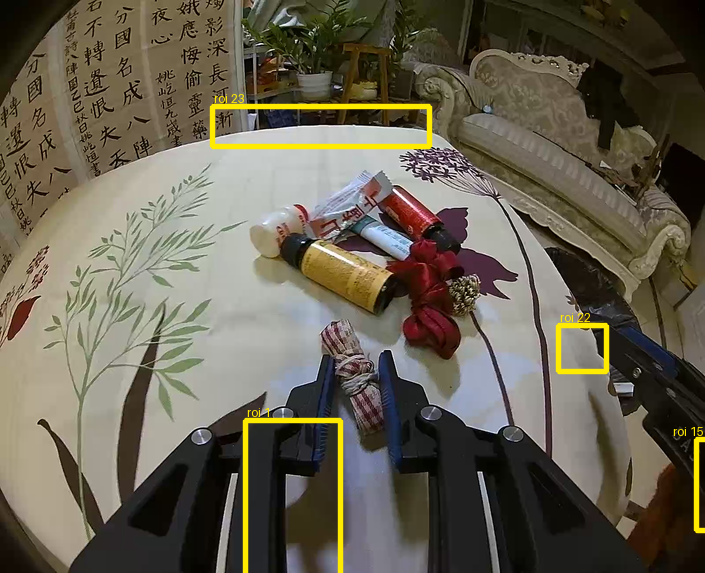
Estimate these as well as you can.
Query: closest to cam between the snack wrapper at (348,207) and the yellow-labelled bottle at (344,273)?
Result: The yellow-labelled bottle
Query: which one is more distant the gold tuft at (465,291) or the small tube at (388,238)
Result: The small tube
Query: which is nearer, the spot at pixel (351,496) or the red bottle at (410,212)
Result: The spot at pixel (351,496)
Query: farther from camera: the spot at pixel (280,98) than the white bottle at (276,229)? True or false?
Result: True
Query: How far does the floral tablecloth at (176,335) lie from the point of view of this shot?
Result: About 5 in
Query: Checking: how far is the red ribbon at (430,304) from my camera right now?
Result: About 5 in
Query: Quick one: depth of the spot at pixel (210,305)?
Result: About 6 in
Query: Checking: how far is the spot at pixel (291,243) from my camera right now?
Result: About 6 in
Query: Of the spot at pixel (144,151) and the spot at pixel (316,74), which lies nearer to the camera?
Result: The spot at pixel (144,151)
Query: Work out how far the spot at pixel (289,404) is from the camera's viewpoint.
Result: About 3 in
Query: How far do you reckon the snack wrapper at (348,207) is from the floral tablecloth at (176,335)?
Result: About 5 in
